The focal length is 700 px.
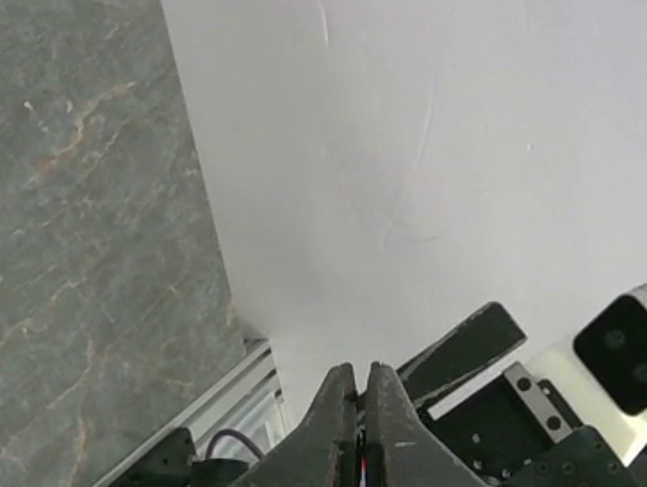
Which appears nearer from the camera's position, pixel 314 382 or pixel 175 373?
pixel 175 373

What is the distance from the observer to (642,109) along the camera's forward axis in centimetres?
68.0

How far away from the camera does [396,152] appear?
0.781m

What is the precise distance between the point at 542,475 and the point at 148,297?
521mm

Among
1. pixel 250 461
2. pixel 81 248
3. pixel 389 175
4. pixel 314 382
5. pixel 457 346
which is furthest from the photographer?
pixel 314 382

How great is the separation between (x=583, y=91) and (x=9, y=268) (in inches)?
21.75

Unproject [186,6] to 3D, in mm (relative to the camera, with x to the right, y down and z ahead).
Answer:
(-154, -268, 820)

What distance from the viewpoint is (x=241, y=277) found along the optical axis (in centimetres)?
88.6

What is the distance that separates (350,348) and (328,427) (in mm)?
778

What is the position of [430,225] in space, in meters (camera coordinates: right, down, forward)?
(0.122, -0.020, 0.790)

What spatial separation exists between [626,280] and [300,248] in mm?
376

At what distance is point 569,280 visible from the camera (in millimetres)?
752

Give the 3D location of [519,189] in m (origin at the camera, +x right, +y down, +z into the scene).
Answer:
(0.212, -0.057, 0.744)

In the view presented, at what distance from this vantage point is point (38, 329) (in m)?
0.584

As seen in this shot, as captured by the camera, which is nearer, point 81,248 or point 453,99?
point 81,248

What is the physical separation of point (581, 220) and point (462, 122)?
0.165 meters

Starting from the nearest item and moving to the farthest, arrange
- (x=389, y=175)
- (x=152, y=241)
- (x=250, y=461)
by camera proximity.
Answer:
1. (x=152, y=241)
2. (x=389, y=175)
3. (x=250, y=461)

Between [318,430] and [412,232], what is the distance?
0.708 meters

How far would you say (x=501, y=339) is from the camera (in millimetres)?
278

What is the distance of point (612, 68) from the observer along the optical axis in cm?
68.0

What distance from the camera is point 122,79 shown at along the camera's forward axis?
0.717m

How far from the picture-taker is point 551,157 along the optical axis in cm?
72.3
